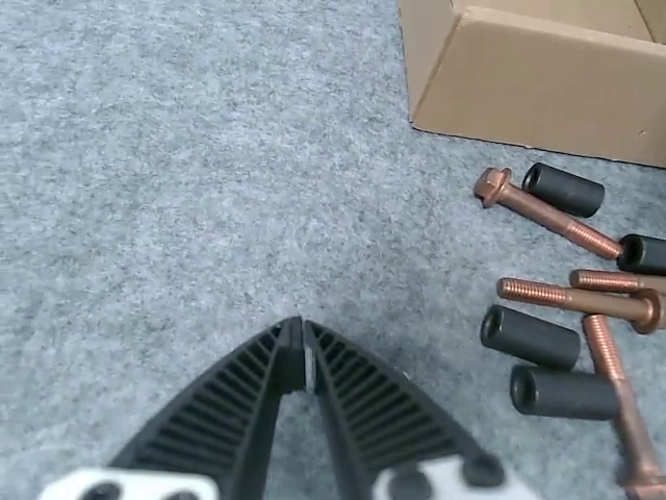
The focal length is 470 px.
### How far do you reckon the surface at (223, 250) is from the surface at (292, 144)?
0.045 m.

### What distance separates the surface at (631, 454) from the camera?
0.144 m.

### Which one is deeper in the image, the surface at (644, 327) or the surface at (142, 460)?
The surface at (644, 327).

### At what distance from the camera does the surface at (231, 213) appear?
0.147 m.

